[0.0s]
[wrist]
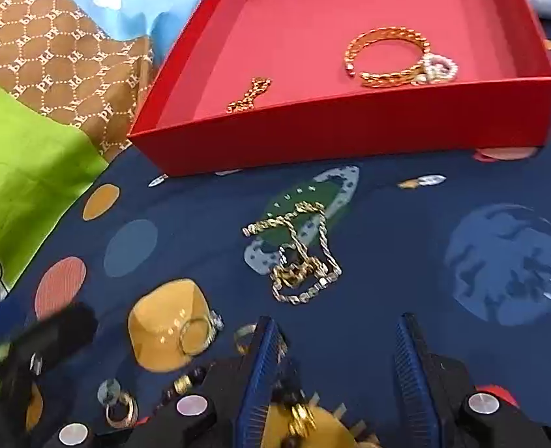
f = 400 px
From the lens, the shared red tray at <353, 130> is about 19.6 cm away.
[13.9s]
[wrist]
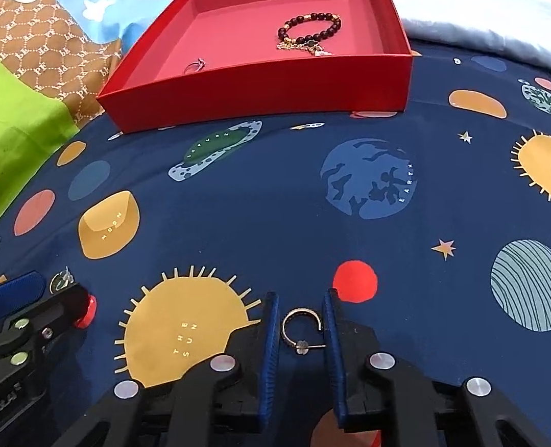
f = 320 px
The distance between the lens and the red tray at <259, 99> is 21.0 cm.
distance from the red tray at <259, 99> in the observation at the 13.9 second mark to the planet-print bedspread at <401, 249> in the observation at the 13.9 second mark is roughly 14.1 cm
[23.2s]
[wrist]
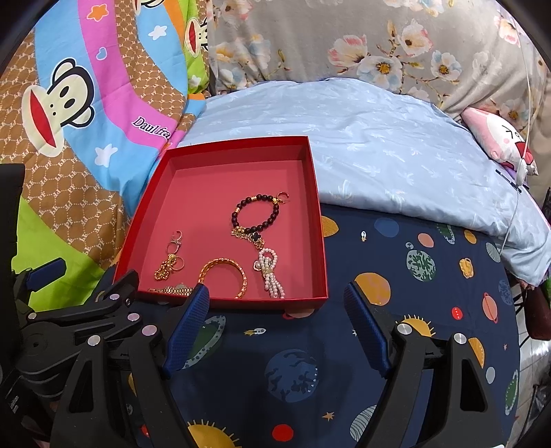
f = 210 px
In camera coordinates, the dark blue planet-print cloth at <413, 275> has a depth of 23.5 cm.
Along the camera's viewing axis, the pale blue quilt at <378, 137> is 44.9 cm out.
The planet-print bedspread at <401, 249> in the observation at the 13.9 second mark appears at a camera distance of 13.6 cm.
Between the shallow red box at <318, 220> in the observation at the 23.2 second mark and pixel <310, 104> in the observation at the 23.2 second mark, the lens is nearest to the shallow red box at <318, 220> in the observation at the 23.2 second mark.
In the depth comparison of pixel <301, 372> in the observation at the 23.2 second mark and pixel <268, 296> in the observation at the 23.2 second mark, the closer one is pixel <301, 372> in the observation at the 23.2 second mark.
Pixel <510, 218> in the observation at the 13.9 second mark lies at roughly 13.2 cm from the camera.
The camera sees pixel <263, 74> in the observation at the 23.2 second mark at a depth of 83.8 cm.
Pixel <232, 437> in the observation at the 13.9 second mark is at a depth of 9.8 cm.
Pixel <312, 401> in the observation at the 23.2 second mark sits 15.0 cm from the camera.
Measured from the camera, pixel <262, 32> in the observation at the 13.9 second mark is 29.3 cm away.
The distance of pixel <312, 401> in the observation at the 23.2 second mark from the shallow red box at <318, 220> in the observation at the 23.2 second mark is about 18.8 cm.
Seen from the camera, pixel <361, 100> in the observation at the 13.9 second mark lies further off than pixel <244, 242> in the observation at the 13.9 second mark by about 4.5 cm.
